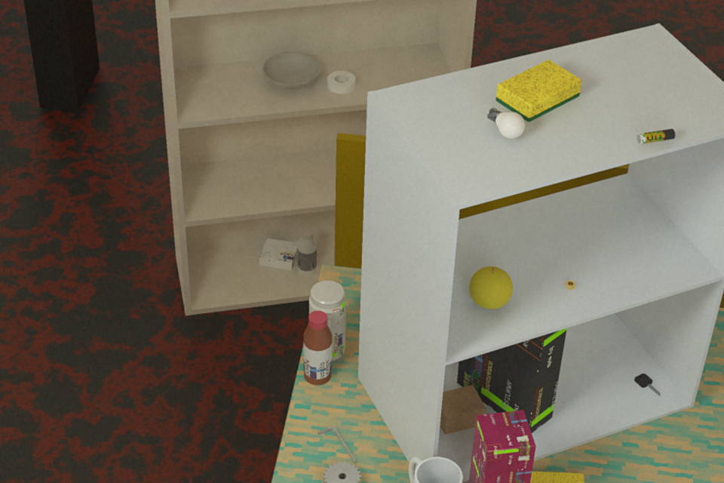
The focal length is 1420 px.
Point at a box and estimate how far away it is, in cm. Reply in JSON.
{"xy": [460, 409], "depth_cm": 224.6}
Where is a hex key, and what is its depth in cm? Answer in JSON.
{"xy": [340, 439], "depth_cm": 224.7}
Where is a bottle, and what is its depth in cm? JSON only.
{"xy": [317, 349], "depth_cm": 228.6}
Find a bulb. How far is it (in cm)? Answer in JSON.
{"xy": [507, 122], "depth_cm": 188.4}
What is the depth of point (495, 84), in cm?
200.3
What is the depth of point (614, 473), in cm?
221.4
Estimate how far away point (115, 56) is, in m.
4.352
